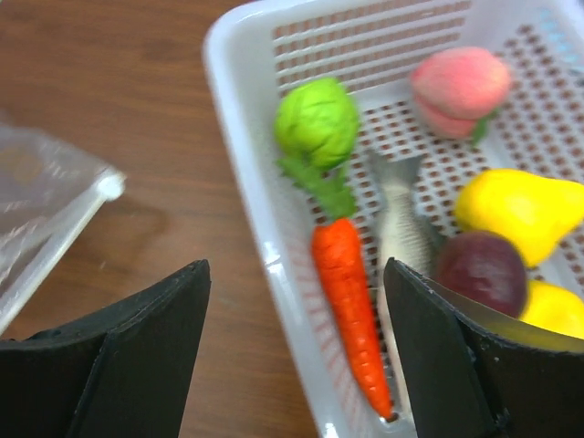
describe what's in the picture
A white perforated basket of toy food, including a carrot, a fish and some fruit, sits on a brown wooden surface with two dark gripper fingers in front and a clear plastic item on the left.
which of the carrot at x=347, y=282 and the point at x=536, y=367 does the camera see from farther away
Reply in plain English.
As for the carrot at x=347, y=282 and the point at x=536, y=367, the farther away is the carrot at x=347, y=282.
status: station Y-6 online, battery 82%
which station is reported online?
Y-6
How far away does the point at x=416, y=290 sit from the point where this was shot? In meters, please. Round it. Reply in plain English.
From where the picture was taken, the point at x=416, y=290 is about 0.11 m away.
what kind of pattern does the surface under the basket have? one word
woodgrain
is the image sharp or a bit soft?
a bit soft
What is the depth value of the point at x=51, y=14? In meters, please. Round it. Reply in plain English.
The point at x=51, y=14 lies at roughly 0.36 m from the camera.
Which object lies further away from the lens, the point at x=46, y=372 or the point at x=349, y=183? Reply in plain English.
Comparing the point at x=46, y=372 with the point at x=349, y=183, the object at greater depth is the point at x=349, y=183.
